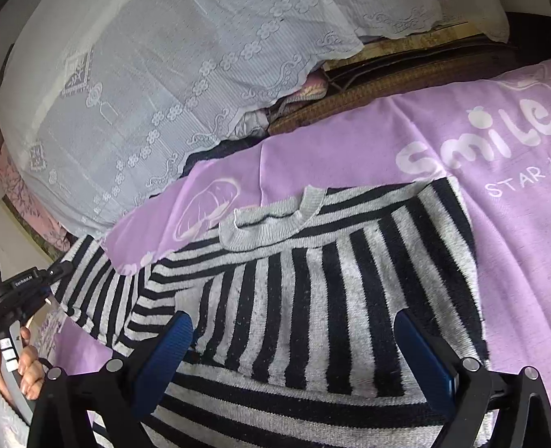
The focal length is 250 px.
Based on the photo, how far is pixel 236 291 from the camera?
9.08 inches

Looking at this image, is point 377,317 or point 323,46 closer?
point 377,317

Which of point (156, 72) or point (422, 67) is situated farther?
point (156, 72)

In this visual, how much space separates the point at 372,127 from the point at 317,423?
1.077ft

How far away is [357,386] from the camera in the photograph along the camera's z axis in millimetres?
115

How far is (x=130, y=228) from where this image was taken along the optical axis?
0.609 m

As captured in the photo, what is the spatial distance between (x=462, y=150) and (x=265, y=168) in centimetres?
28.2

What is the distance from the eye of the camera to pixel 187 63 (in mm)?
512

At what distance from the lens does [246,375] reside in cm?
16.2

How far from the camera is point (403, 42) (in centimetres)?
38.9

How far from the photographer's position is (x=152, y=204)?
0.641 metres

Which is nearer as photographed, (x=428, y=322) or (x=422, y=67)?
(x=428, y=322)

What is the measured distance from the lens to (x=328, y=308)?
16.9 cm

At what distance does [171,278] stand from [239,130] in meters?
0.432

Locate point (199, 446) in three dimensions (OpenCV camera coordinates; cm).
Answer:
(-6.3, 16.6, 12.7)

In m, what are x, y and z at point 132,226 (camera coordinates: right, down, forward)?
(-0.398, -0.001, 0.614)

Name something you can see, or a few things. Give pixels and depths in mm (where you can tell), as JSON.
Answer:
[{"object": "purple bed sheet", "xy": [516, 250]}, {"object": "black-and-grey striped knit sweater", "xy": [313, 291], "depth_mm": 187}]

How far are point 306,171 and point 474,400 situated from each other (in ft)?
1.031
